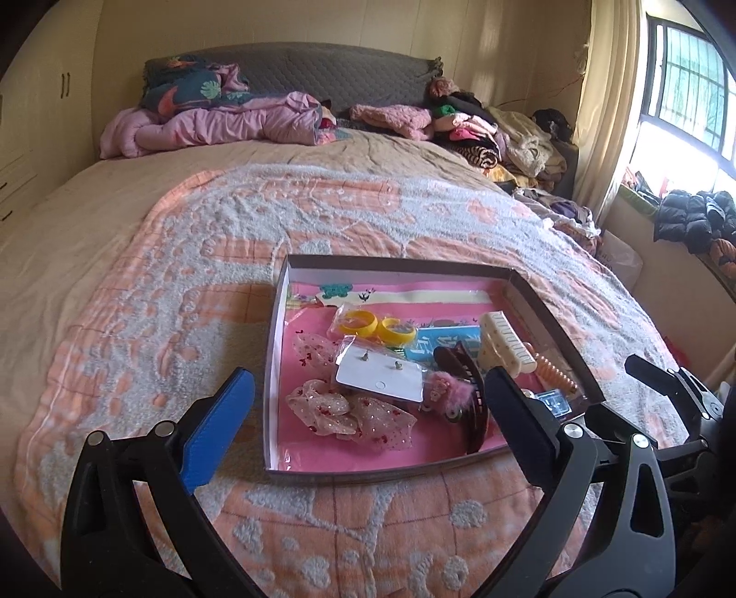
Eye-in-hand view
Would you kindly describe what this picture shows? Two black gripper arms are in front of a shallow box of hair accessories and small trinkets, set on a patterned blanket on a bed with bedding and clothes piled at the far end.
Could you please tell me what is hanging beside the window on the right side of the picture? A cream-colored curtain.
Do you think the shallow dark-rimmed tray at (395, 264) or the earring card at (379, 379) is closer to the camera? earring card
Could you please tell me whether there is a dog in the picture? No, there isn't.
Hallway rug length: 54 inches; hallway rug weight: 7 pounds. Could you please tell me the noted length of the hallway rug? 54 inches.
